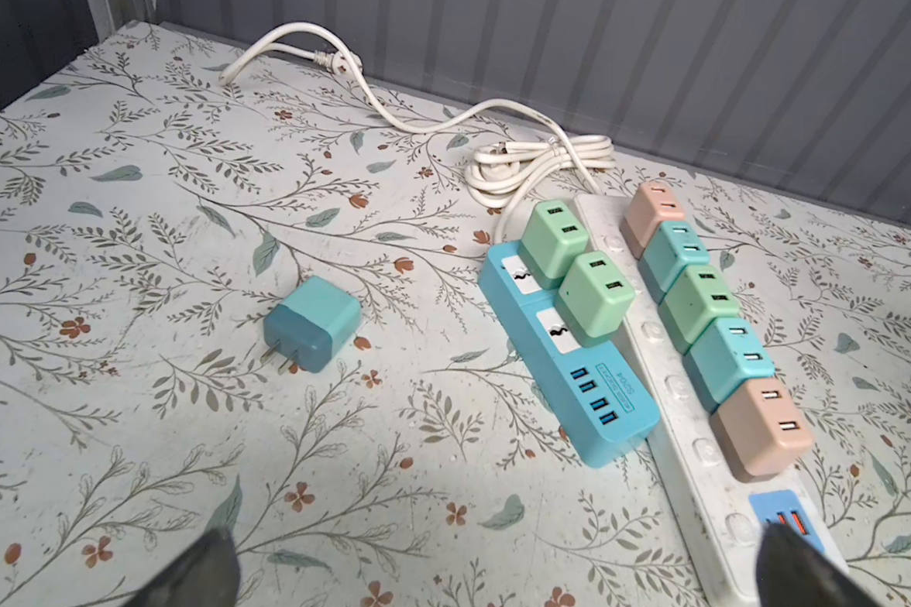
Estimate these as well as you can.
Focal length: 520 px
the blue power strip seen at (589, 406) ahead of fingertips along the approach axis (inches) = 7.2
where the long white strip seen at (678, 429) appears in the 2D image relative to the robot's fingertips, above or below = above
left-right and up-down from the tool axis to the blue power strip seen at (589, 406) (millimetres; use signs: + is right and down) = [59, 130]
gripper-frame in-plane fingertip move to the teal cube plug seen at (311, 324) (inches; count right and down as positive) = [-4.2, 3.4]
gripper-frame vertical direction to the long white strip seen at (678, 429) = down
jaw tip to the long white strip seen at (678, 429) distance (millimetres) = 259
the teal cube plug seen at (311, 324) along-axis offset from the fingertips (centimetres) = 20.4
